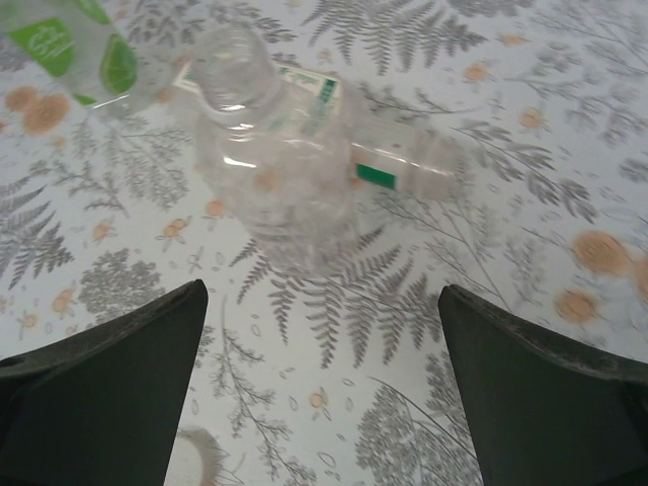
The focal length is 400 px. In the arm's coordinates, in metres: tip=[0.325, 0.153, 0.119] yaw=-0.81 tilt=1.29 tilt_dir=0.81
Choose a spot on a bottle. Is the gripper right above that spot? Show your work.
Bottle: pixel (71, 35)
Going straight down, the gripper lands at: (351, 343)
Gap right in the image ≈ -0.184 m
Gap up in the image ≈ 0.200 m
Image right, in the arm's axes = (cos(yaw), sin(yaw)) = (cos(-0.81), sin(-0.81)) = (0.689, -0.724)
Image up, in the arm's axes = (-sin(yaw), cos(yaw)) = (0.724, 0.689)
Move = gap right × image right + gap up × image up = -0.184 × (0.689, -0.724) + 0.200 × (0.724, 0.689) = (0.018, 0.271) m
New position = tip + move = (0.325, 0.153) + (0.018, 0.271) = (0.343, 0.424) m
Distance to move = √(0.018² + 0.271²) = 0.272 m
Lined up (within 0.02 m)? 0.272 ≥ 0.02, so no
